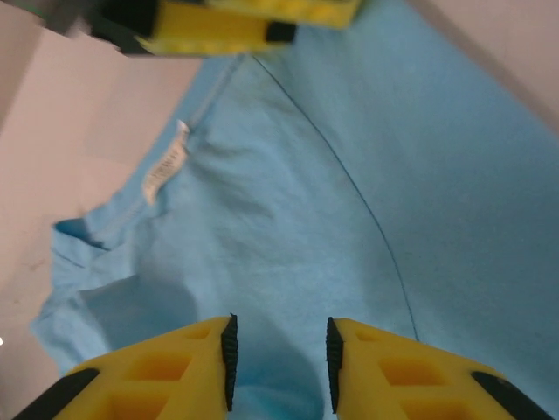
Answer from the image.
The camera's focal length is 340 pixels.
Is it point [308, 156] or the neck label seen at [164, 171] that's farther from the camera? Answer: The neck label seen at [164, 171], it's more distant.
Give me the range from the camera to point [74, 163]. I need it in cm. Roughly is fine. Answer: It's about 25 centimeters away.
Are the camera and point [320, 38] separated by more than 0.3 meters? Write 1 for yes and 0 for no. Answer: 0
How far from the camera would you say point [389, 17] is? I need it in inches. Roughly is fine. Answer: Its depth is about 5 inches.
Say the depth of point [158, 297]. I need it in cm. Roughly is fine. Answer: Looks like 17 centimeters.
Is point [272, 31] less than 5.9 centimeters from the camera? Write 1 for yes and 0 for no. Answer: 0
